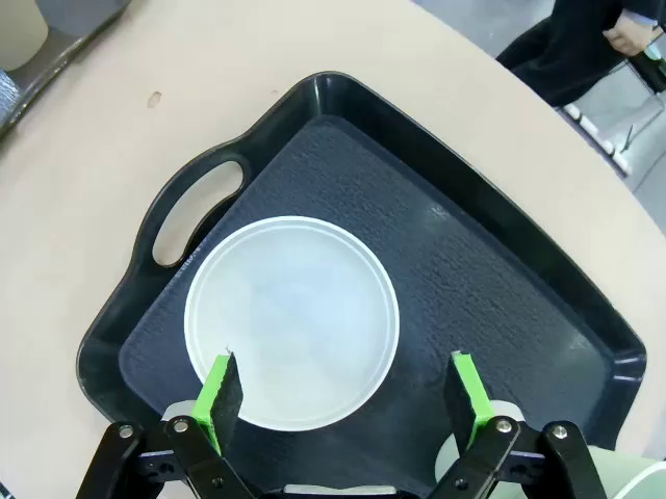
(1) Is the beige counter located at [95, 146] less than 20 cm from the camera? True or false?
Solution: false
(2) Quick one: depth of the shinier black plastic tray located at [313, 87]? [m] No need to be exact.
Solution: I'd estimate 0.25 m.
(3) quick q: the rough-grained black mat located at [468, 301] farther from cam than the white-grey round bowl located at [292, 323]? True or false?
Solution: true
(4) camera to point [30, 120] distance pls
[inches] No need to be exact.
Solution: Roughly 10 in from the viewpoint.
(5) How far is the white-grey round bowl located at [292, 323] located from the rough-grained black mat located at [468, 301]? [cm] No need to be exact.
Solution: Close to 13 cm.
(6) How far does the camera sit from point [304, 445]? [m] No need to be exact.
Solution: Maybe 0.23 m.
